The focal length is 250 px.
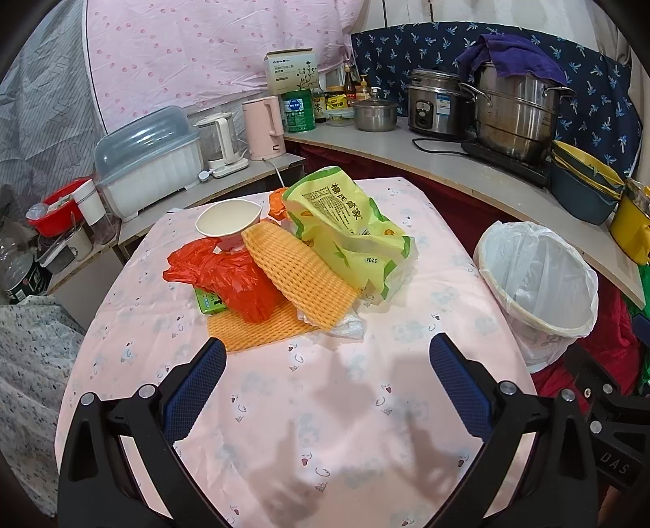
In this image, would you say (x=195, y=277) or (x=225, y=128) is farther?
(x=225, y=128)

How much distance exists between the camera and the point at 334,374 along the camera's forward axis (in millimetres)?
239

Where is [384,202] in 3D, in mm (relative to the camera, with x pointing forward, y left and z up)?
(484, -118, 124)

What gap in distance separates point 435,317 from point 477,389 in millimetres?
222

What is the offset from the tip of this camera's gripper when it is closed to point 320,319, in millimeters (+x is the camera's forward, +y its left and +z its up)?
(107, 5, -19)

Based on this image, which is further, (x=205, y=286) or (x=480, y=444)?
(x=205, y=286)

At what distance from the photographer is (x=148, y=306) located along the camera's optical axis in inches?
13.23

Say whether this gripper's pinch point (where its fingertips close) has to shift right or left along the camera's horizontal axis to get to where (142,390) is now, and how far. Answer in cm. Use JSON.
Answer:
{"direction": "left", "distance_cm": 6.4}

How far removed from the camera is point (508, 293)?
17.29 inches

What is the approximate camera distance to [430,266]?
33.8cm

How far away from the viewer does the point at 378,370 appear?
0.24 meters

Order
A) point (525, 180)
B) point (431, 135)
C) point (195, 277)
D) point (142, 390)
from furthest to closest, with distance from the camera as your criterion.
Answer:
point (431, 135) > point (525, 180) > point (195, 277) > point (142, 390)

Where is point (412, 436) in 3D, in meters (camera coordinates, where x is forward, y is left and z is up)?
(0.177, -0.079, -0.156)

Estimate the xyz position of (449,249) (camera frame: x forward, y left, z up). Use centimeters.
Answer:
(35.8, -19.3, 2.1)

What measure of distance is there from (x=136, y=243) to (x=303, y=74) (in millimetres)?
885

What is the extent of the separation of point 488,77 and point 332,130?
2.094 ft

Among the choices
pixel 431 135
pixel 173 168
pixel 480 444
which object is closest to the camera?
pixel 480 444

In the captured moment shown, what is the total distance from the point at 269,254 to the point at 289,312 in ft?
0.26

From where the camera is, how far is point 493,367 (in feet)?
0.69

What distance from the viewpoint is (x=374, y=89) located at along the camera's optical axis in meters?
1.04

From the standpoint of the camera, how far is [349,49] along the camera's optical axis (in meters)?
1.01

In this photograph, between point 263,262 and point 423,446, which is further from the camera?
point 263,262

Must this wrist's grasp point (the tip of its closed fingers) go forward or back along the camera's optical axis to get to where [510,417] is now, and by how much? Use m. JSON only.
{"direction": "back", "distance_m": 0.081}

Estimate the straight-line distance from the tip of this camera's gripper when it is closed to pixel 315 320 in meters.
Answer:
0.11

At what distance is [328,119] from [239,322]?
1.00 metres

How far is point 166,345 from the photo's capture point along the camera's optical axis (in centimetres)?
27.9

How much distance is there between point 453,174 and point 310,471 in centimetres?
61.4
